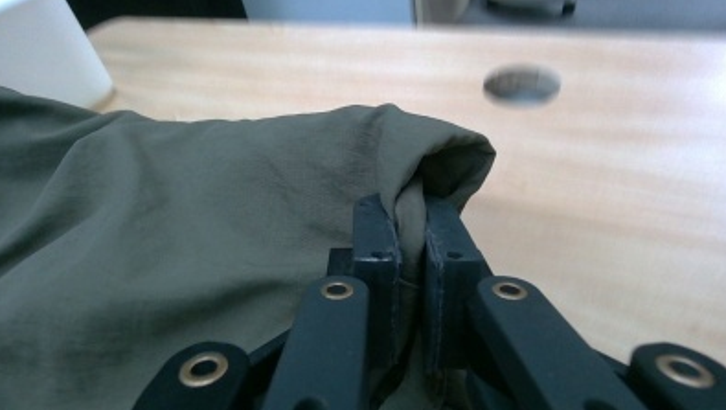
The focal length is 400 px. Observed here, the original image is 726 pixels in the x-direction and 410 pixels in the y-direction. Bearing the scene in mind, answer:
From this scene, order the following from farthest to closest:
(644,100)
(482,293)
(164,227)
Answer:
(644,100)
(164,227)
(482,293)

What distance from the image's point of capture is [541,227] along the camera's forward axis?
0.184 meters

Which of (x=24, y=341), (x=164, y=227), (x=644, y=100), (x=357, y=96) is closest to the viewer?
(x=24, y=341)

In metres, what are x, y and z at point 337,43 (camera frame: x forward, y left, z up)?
(0.367, 0.024, 0.149)

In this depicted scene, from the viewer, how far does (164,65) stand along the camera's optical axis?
40.0cm

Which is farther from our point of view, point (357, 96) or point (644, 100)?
point (357, 96)

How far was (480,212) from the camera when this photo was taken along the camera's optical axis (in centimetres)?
19.7

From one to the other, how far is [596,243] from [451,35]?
234mm

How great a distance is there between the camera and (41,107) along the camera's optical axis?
189 mm

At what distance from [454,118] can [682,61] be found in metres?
0.157

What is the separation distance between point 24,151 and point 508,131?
24.8cm

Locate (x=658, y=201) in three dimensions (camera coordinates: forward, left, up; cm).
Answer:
(18.3, -13.8, 0.2)

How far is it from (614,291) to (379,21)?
1.532 meters

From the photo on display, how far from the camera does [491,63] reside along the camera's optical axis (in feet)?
0.972

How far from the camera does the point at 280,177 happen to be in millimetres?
141

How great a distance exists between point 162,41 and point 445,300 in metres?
0.489

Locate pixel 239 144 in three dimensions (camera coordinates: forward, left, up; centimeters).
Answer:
(16.2, 5.0, 2.5)

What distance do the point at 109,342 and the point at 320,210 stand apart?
0.076 metres

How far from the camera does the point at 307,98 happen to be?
305 mm

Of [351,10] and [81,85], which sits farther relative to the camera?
[351,10]

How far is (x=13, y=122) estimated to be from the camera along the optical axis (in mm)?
190

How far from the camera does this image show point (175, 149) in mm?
173

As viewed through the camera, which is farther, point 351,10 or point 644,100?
point 351,10
